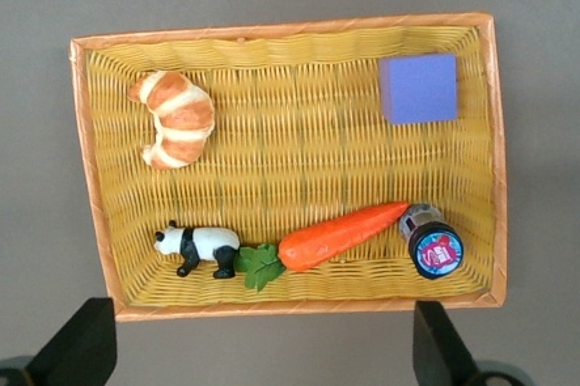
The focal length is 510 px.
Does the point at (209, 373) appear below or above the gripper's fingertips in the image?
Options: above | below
below
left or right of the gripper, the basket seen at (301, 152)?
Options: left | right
right
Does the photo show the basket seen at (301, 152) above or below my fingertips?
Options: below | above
above
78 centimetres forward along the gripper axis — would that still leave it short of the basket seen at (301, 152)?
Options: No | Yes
No
